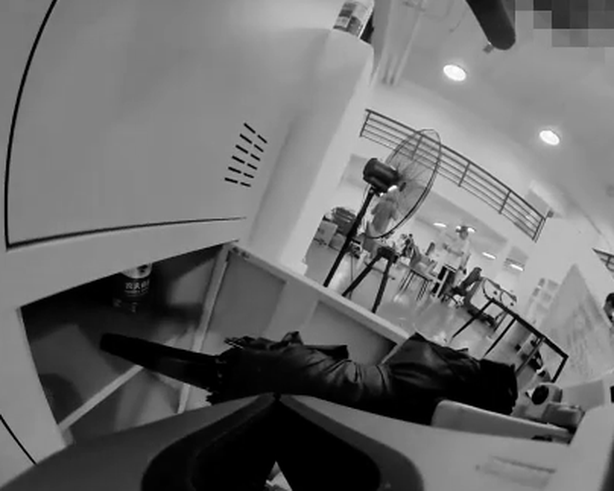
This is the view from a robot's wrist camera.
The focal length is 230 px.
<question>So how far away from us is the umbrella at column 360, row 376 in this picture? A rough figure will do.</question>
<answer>5 inches.</answer>
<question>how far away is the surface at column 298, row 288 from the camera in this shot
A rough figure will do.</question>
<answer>10 inches.</answer>
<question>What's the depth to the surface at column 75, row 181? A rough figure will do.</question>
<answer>3 inches.</answer>
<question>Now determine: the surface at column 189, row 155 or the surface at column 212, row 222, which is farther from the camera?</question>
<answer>The surface at column 212, row 222.</answer>
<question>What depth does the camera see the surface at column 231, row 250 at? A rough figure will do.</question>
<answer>11 inches.</answer>
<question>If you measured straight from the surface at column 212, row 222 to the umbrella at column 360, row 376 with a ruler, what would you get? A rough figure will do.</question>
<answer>7 inches.</answer>
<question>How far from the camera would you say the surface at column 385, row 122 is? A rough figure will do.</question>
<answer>202 inches.</answer>
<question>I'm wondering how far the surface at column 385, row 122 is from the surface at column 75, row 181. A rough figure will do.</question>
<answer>241 inches.</answer>
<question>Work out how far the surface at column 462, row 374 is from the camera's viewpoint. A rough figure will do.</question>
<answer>5 inches.</answer>
